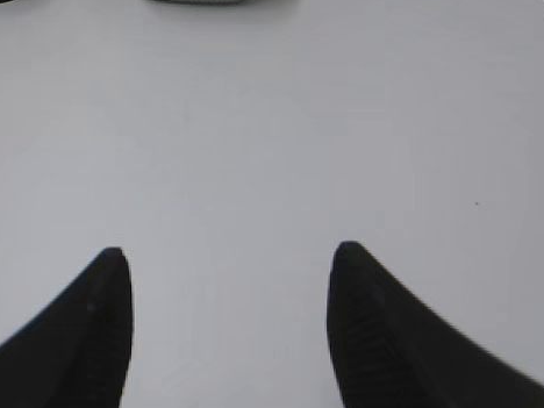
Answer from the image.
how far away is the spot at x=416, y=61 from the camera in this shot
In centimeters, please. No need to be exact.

The depth is 48 centimeters.

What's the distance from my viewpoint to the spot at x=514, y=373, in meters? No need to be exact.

0.08 meters or so.

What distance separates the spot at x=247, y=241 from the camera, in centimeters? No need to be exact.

The camera is 37 centimeters from the spot at x=247, y=241.

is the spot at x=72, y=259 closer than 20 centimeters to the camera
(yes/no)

No.

